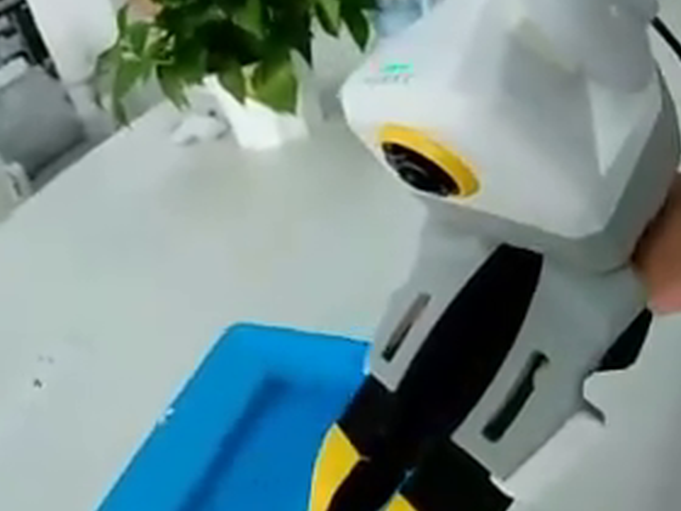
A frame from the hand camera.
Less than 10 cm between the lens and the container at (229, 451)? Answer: no
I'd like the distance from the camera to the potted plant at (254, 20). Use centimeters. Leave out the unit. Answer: 49.2
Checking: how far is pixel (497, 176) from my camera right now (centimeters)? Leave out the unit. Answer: 10.9
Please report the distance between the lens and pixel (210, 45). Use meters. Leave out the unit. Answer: 0.572
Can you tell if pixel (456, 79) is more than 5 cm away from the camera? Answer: yes
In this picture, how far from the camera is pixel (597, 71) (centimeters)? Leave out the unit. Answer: 9.9
